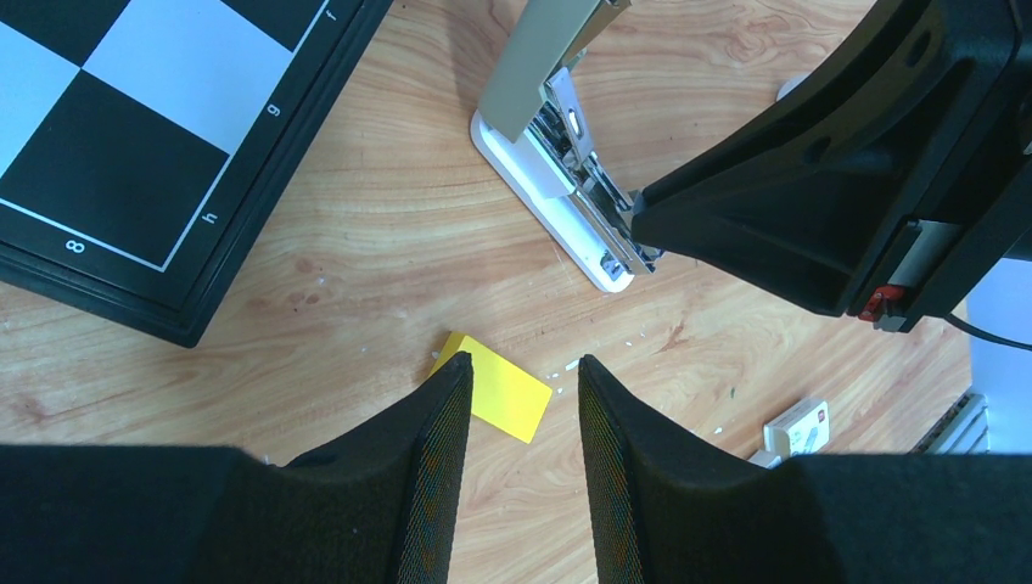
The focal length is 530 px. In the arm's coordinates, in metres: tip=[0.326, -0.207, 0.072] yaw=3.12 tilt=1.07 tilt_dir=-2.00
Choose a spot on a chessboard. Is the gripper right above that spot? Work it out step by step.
Chessboard: at (166, 96)
Where the gripper would land: (426, 352)
Error right in the image ≈ -0.087 m
Error up in the image ≈ 0.067 m
Image right, in the arm's axes = (cos(yaw), sin(yaw)) = (cos(3.12), sin(3.12)) = (-1.000, 0.022)
Image up, in the arm's axes = (-sin(yaw), cos(yaw)) = (-0.022, -1.000)
Move = error right × image right + error up × image up = -0.087 × (-1.000, 0.022) + 0.067 × (-0.022, -1.000) = (0.086, -0.069) m
New position = tip + move = (0.326, -0.207) + (0.086, -0.069) = (0.412, -0.276) m
Distance to move = √(0.086² + (-0.069)²) = 0.110 m
Lined up (within 0.02 m)? 0.110 ≥ 0.02, so no
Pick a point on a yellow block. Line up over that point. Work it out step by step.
Yellow block: at (510, 394)
Where the gripper would land: (426, 352)
Error right in the image ≈ 0.032 m
Error up in the image ≈ -0.016 m
Image right, in the arm's axes = (cos(yaw), sin(yaw)) = (cos(3.12), sin(3.12)) = (-1.000, 0.022)
Image up, in the arm's axes = (-sin(yaw), cos(yaw)) = (-0.022, -1.000)
Move = error right × image right + error up × image up = 0.032 × (-1.000, 0.022) + (-0.016) × (-0.022, -1.000) = (-0.032, 0.017) m
New position = tip + move = (0.326, -0.207) + (-0.032, 0.017) = (0.294, -0.190) m
Distance to move = √((-0.032)² + 0.017²) = 0.036 m
Already lined up (within 0.02 m)? 0.036 ≥ 0.02, so no
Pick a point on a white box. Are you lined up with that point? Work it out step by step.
White box: at (797, 432)
Where the gripper would land: (426, 352)
Error right in the image ≈ 0.254 m
Error up in the image ≈ -0.053 m
Image right, in the arm's axes = (cos(yaw), sin(yaw)) = (cos(3.12), sin(3.12)) = (-1.000, 0.022)
Image up, in the arm's axes = (-sin(yaw), cos(yaw)) = (-0.022, -1.000)
Move = error right × image right + error up × image up = 0.254 × (-1.000, 0.022) + (-0.053) × (-0.022, -1.000) = (-0.253, 0.059) m
New position = tip + move = (0.326, -0.207) + (-0.253, 0.059) = (0.073, -0.148) m
Distance to move = √((-0.253)² + 0.059²) = 0.260 m
Lined up (within 0.02 m)? 0.260 ≥ 0.02, so no
